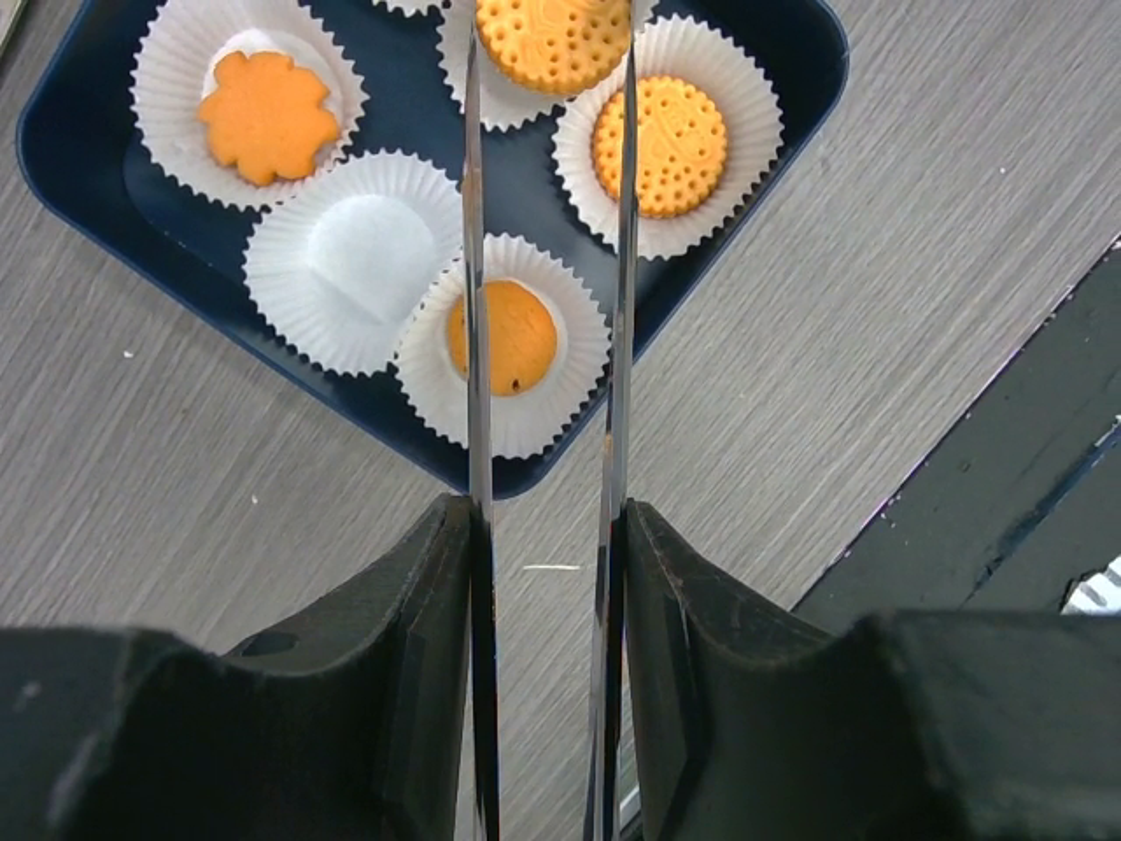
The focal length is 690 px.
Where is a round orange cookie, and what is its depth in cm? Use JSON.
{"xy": [522, 332], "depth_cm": 26.0}
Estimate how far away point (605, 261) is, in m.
0.262
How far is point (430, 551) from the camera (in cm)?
10.7
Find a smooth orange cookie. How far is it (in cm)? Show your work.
Location: (267, 118)
Edge pixels: (217, 85), (316, 151)
Apparent size = sqrt((316 - 217)^2 + (151 - 85)^2) = 119 px
True size: about 3.8 cm
Distance from the camera = focal length * true size / apparent size = 690 * 3.8 / 119 = 22.0 cm
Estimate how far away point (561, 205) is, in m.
0.257
